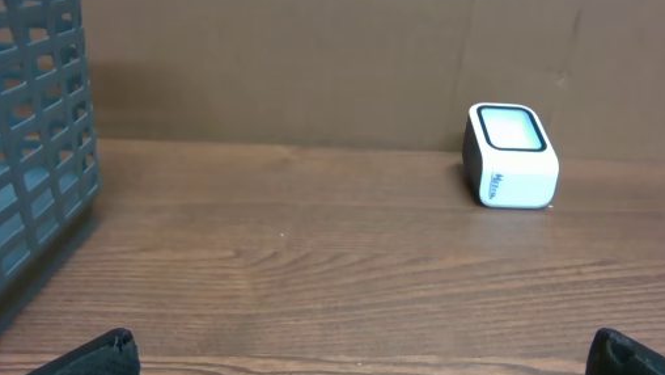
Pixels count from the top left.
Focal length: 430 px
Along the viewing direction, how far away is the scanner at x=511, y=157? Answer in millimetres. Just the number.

467

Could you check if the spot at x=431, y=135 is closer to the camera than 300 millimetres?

No.

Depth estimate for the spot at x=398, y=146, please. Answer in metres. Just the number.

0.634

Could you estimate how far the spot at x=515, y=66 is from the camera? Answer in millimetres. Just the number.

572

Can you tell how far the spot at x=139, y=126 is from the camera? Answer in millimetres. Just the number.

644

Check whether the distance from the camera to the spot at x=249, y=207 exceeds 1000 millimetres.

No.

